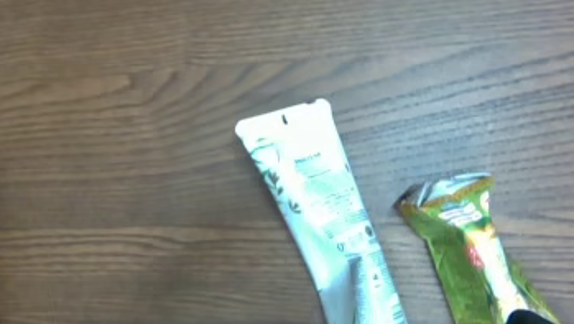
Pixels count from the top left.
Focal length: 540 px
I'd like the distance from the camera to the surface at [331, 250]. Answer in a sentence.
In camera coordinates, the surface at [331, 250] has a depth of 0.359 m.

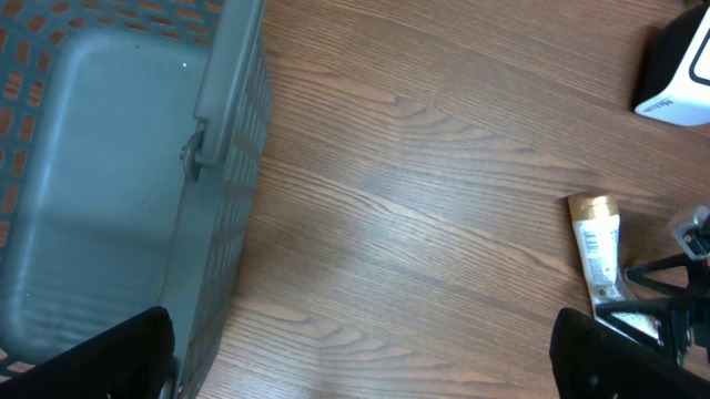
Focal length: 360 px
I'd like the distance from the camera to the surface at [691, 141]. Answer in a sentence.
In camera coordinates, the surface at [691, 141] has a depth of 0.463 m.

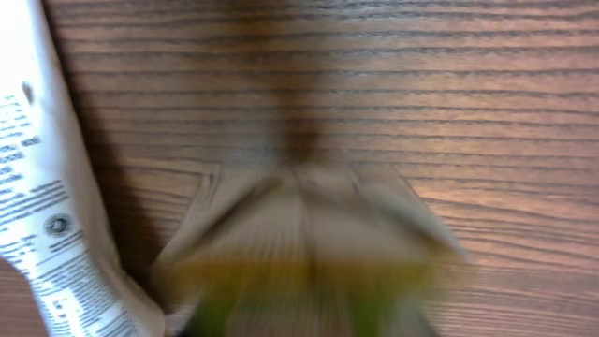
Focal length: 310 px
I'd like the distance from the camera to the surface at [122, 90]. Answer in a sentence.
In camera coordinates, the surface at [122, 90] has a depth of 0.127 m.

